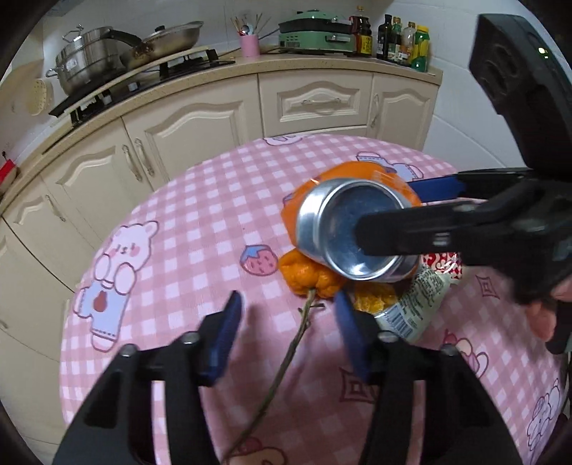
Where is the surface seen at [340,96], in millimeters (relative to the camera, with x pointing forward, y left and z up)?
(606, -171, 476)

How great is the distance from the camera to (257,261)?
0.161m

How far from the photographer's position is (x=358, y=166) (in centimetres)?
14.1

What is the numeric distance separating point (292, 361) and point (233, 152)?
0.245 metres

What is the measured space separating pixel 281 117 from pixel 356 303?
0.644 m

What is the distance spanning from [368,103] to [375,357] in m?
0.832

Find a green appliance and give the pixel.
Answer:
(315, 32)

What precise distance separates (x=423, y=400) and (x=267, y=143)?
0.312 meters

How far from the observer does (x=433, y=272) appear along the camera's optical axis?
0.134m

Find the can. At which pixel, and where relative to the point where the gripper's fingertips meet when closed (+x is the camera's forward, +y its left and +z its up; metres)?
(343,229), offset (-0.026, -0.027, 0.040)

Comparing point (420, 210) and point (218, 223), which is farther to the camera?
point (218, 223)

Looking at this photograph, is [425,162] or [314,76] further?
[314,76]

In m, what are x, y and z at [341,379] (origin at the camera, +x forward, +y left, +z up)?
(0.107, -0.031, -0.081)

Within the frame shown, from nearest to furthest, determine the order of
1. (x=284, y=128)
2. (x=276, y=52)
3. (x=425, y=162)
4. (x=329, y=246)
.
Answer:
(x=329, y=246), (x=425, y=162), (x=284, y=128), (x=276, y=52)

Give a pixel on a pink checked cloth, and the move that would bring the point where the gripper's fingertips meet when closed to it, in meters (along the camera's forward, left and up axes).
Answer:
(186, 222), offset (0.059, 0.095, 0.051)

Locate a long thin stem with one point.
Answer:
(289, 353)

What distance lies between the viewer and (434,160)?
0.826ft

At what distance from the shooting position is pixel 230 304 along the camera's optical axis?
0.104m

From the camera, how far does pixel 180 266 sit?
160mm

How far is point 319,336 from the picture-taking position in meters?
0.125

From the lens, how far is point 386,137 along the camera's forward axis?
2.613 feet
